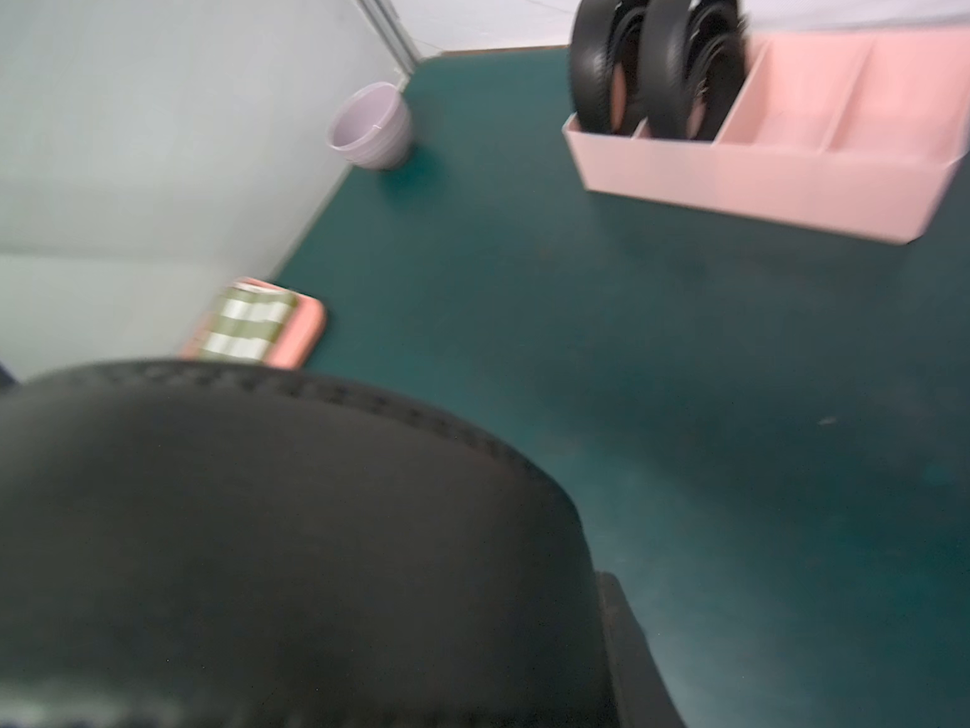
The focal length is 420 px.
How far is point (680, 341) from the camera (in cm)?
34.8
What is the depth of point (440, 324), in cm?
45.1
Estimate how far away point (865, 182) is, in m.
0.307
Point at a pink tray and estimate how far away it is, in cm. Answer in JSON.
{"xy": [808, 133], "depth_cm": 38.5}
